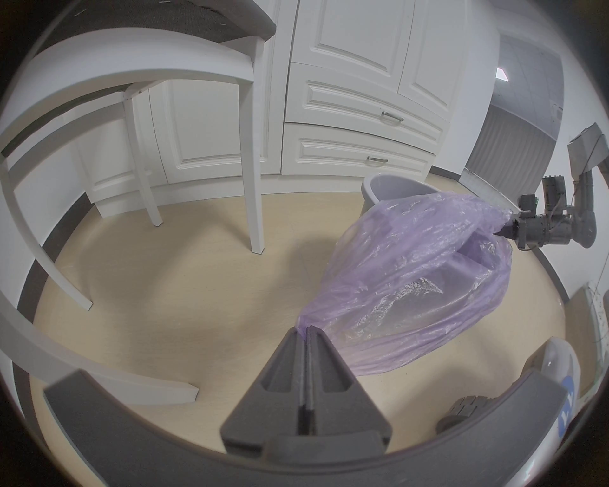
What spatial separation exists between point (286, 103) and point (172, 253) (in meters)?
0.530

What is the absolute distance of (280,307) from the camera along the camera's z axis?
1.015 feet

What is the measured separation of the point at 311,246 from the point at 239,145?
38.8 centimetres

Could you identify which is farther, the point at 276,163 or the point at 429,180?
the point at 429,180

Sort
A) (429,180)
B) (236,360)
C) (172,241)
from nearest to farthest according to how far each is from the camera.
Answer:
1. (236,360)
2. (172,241)
3. (429,180)

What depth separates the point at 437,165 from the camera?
4.558 feet

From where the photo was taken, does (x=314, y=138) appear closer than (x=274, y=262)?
No

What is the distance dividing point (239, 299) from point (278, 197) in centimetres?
41.3

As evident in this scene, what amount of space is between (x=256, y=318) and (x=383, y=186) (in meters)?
0.328

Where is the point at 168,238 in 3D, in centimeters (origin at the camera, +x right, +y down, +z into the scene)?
(-39.3, -1.8, 39.2)

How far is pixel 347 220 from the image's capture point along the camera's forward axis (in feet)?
1.799

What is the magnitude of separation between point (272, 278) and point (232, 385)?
222 mm

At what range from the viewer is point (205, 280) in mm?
326

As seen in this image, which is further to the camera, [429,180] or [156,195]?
[429,180]

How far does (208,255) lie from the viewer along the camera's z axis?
1.223 ft

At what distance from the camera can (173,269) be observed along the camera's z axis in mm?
328

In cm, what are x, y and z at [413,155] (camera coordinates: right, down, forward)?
(51.7, -41.9, 63.0)

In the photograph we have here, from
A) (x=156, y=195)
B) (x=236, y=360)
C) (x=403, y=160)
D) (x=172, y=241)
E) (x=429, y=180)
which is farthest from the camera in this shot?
(x=429, y=180)

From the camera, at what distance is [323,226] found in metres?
0.508

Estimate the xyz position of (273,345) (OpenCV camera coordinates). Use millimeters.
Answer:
(-53, 176, 257)

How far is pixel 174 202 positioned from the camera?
510 mm

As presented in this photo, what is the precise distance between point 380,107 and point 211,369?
850 mm

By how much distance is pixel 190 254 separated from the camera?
0.368 metres
